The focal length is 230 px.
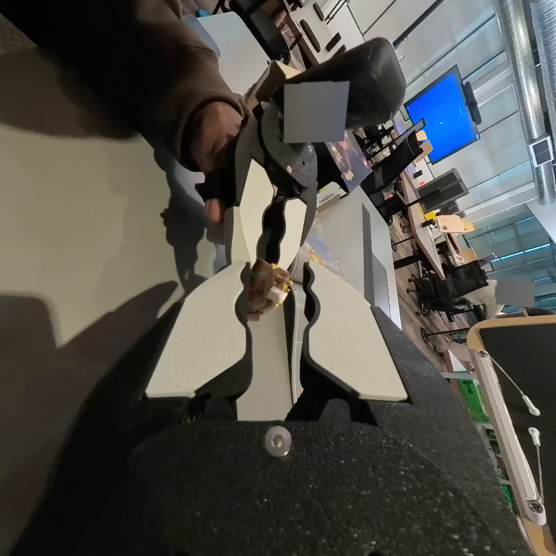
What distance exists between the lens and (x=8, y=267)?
150mm

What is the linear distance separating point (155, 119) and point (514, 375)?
600 mm

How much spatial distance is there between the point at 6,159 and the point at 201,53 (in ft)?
0.580

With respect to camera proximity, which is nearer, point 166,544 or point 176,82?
point 166,544

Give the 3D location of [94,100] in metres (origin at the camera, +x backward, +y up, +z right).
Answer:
(-0.228, 0.173, -0.180)

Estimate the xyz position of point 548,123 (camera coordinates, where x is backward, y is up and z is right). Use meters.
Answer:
(-4.493, 2.981, 5.218)

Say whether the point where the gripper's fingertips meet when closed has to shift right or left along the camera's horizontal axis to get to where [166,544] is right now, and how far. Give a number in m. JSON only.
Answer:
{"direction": "left", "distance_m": 0.017}

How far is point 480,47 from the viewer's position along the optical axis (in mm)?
4263

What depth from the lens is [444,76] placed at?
4412mm

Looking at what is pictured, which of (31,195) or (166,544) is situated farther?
(31,195)

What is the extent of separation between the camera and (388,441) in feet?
0.166

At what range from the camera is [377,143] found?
413.7 centimetres

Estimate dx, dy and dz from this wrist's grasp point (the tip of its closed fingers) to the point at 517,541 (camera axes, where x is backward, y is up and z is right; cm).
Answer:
(10.3, -5.5, 4.3)

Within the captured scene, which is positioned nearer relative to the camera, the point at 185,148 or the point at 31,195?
the point at 31,195

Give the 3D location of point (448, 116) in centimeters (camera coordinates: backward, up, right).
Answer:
(-480.5, 333.2, 350.4)

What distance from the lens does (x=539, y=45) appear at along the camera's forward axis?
3416mm

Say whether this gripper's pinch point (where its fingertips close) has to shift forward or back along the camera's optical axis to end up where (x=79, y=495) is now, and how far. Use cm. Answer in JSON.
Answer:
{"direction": "back", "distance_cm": 10.0}

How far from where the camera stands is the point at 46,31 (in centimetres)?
20.5

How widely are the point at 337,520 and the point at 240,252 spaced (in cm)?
14.2

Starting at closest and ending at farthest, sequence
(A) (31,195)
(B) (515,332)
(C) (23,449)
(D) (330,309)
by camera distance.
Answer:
(D) (330,309) < (C) (23,449) < (A) (31,195) < (B) (515,332)

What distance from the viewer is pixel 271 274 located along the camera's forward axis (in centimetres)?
15.7

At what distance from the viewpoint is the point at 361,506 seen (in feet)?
0.137

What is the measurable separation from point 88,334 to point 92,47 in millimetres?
248

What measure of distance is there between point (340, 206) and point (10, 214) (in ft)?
1.905

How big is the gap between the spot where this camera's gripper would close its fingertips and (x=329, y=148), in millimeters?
391

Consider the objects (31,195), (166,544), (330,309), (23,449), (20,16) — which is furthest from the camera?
(20,16)

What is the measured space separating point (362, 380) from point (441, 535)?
3.1cm
